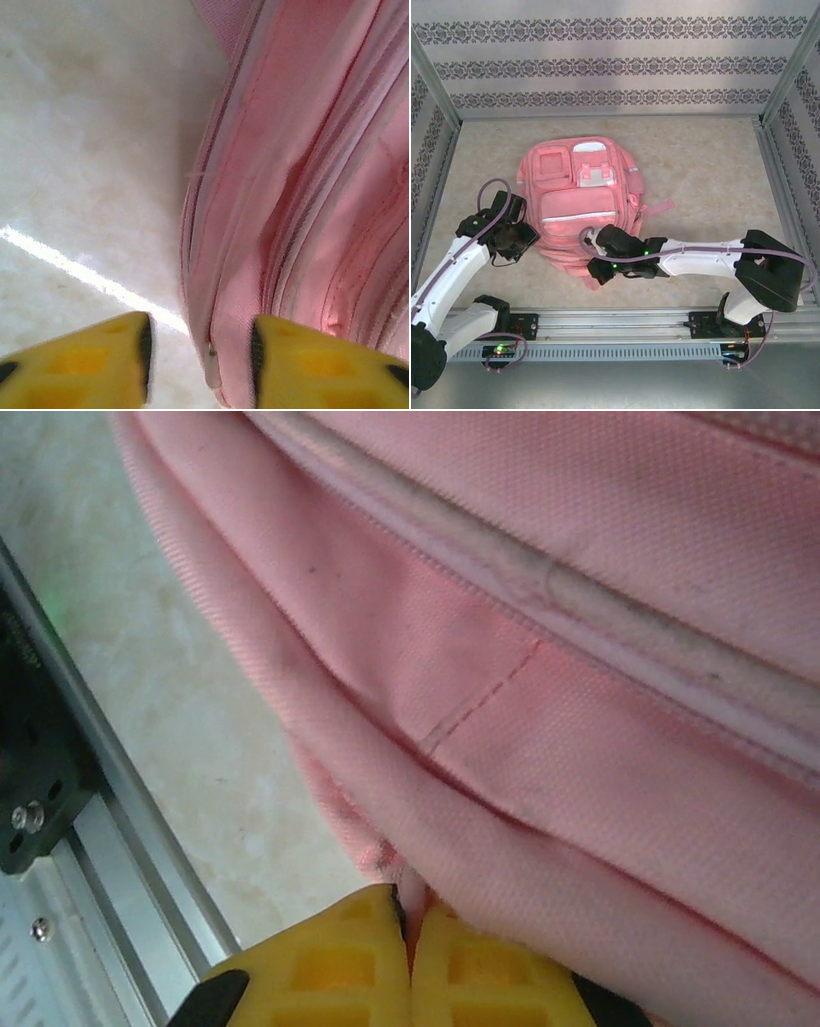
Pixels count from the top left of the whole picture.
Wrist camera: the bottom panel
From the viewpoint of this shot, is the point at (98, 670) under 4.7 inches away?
No.
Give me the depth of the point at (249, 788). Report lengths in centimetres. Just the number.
18.7
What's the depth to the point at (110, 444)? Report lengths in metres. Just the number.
0.250
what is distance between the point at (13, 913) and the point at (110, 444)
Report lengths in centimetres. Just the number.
23.4
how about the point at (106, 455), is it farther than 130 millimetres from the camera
Yes.
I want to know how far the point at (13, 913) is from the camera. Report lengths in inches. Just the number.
9.4
